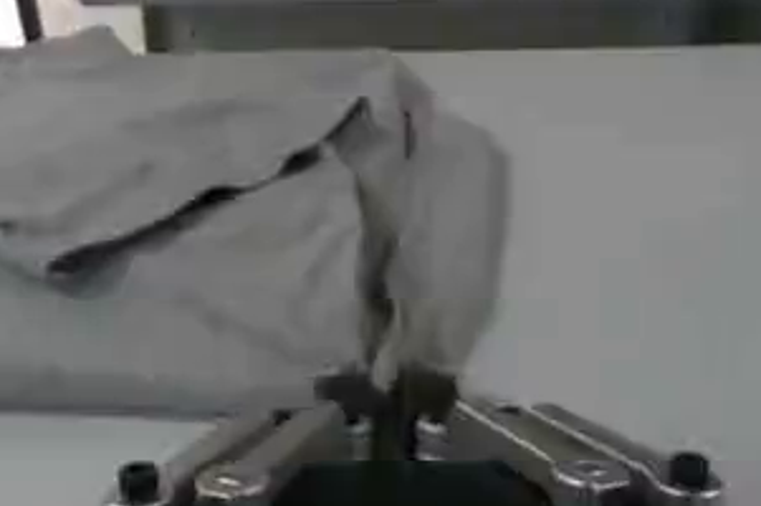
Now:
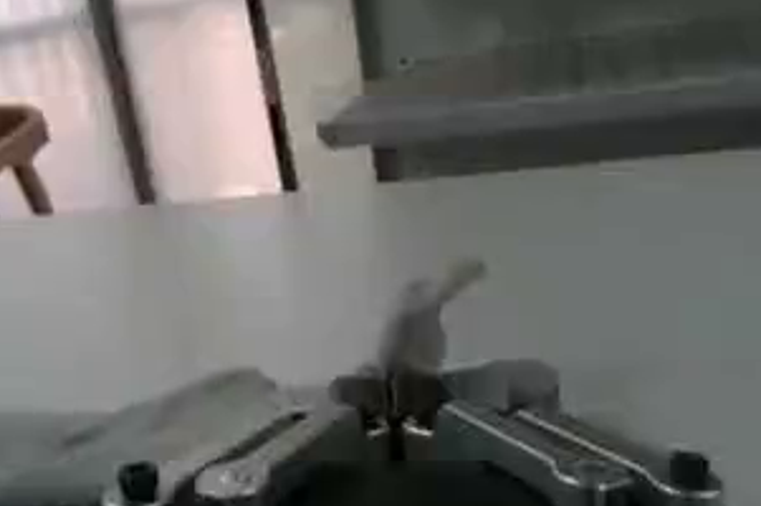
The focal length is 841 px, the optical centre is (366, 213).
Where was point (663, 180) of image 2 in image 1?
[440, 78]
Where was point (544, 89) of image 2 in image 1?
out of view
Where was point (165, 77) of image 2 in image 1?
out of view
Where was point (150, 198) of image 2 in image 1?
out of view
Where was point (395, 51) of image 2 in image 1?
out of view
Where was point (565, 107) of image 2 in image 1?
out of view
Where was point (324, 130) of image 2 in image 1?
out of view
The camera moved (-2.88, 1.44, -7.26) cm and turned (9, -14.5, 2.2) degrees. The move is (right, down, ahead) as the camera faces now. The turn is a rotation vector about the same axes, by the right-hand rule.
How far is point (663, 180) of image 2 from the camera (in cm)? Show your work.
Match in image 1: (440, 78)
Lens distortion: small
Corrected for the turn = (440, 78) rotated by (-9, 14.5, -2.2) degrees = (659, 201)
Parallax in y = 201 − 180 = 21 px
Pixels from centre = 201 − 213 = -12 px
Depth = (focal length × move down − pixels from centre × move ahead) / parallax = (841 × 1.44 − (-12) × (-7.26)) / 21 = (1211.04 − 87.12) / 21 = 1123.92 / 21 = 53.5 cm
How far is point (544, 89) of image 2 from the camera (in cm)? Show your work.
Match in image 1: out of view, so can't triangulate
Depth ≈ 113.9 cm
